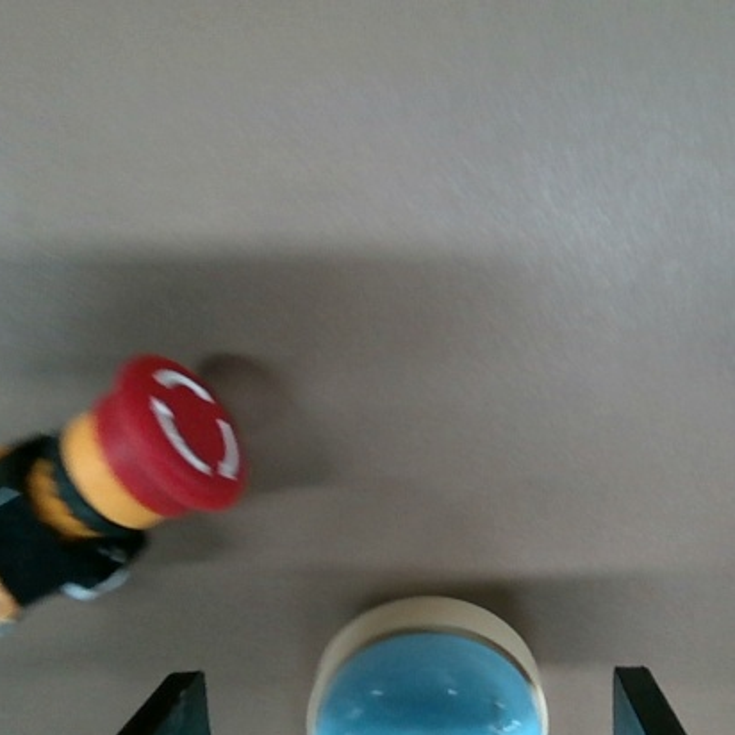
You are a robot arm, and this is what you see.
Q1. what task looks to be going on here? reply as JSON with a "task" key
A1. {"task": "possibly reaching for the blue domed object between the gripper jaws"}

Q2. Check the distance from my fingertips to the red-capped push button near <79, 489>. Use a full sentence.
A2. The separation between the fingertips and the red-capped push button near <79, 489> measures 3in.

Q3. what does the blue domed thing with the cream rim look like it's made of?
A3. Shiny, smooth plastic or glass

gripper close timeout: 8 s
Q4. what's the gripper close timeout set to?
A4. The gripper close timeout is 8 s.

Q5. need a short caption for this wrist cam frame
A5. Gripper over a blue dome, emergency-stop-style button nearby

